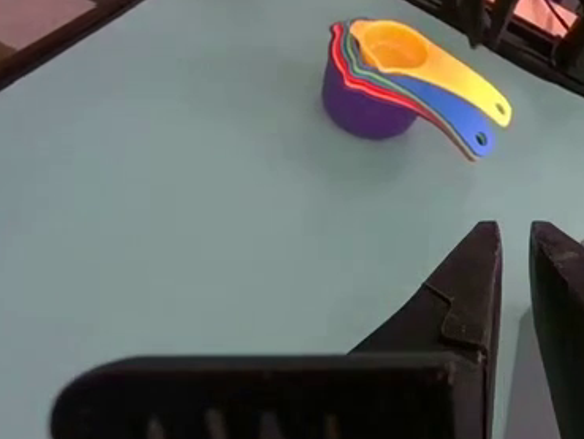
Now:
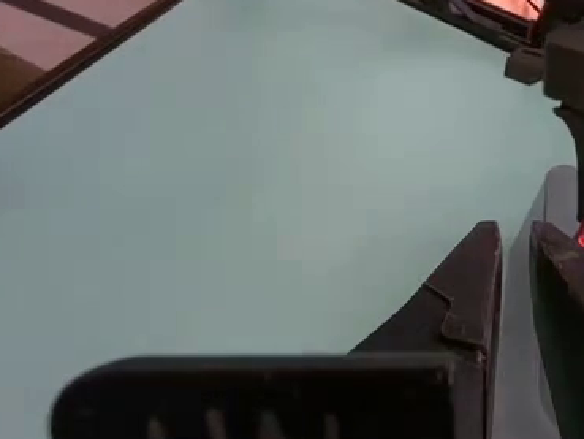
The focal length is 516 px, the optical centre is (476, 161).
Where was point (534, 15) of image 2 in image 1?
[560, 30]
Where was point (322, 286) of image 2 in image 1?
hidden
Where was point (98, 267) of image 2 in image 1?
[17, 340]
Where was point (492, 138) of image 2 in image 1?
[508, 176]
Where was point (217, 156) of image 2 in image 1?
[185, 190]
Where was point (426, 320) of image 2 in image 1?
on the gripper
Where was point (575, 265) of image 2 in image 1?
on the gripper
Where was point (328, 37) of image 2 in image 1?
hidden
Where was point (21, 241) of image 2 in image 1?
out of view
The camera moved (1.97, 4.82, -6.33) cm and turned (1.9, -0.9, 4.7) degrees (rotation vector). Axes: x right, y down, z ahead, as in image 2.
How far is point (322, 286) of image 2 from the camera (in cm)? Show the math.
Same point in image 1: hidden, so can't triangulate
Depth ≈ 35.2 cm
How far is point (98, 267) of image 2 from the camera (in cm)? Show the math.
Same point in image 1: (17, 340)
Lens distortion: too large to triangulate
Depth ≈ 31.0 cm
